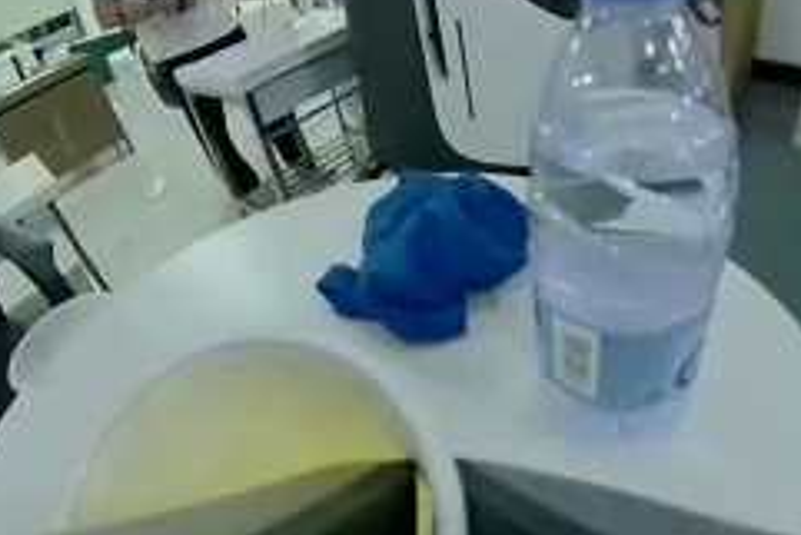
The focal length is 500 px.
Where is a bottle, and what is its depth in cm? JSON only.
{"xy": [629, 141], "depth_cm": 12.2}
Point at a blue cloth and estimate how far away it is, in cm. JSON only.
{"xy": [440, 240], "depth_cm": 26.9}
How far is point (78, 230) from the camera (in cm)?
235.0
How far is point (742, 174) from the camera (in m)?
1.340
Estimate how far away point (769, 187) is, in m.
1.278
